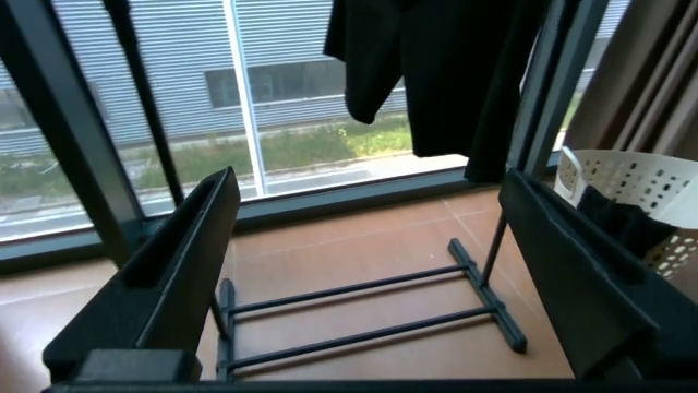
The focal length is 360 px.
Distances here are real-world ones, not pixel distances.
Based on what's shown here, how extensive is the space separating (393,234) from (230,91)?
63.1 cm

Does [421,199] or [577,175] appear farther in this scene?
[421,199]

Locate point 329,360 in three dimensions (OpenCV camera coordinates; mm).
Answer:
(-40, 350, 764)

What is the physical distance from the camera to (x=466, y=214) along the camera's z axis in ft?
3.824

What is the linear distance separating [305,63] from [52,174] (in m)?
0.788

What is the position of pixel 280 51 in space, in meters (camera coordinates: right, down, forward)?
(-0.186, -0.400, 0.973)

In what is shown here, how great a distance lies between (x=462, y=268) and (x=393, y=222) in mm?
285

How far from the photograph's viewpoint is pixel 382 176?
1.293 meters

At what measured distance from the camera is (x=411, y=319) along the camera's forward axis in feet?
2.784

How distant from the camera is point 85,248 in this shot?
3.521 feet

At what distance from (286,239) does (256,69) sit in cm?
50.1

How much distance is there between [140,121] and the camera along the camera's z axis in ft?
3.232

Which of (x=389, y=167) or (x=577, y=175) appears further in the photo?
(x=389, y=167)

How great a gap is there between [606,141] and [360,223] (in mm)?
826

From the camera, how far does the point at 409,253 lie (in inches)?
40.59

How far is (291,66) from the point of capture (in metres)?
0.998

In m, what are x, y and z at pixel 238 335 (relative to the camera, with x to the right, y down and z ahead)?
(-0.253, 0.316, 0.812)

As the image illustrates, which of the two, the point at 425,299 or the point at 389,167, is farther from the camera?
the point at 389,167

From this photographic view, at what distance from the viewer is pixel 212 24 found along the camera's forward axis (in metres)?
0.900

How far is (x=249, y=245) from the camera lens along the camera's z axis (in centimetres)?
106.4

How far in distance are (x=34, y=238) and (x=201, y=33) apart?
0.828 m
